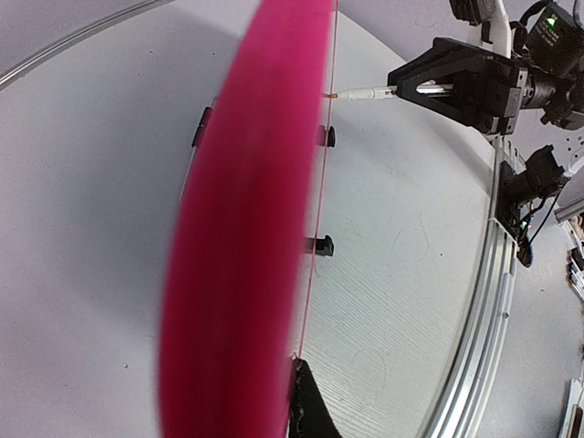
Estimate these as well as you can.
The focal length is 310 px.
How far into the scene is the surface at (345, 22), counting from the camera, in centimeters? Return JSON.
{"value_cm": 60.9}
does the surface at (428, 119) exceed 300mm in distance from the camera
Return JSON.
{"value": true}
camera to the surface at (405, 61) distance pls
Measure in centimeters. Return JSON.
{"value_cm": 66.3}
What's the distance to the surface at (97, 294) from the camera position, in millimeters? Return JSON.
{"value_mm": 245}
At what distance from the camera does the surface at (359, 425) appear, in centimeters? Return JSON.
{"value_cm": 27.6}
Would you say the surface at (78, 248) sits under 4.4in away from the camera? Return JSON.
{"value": false}
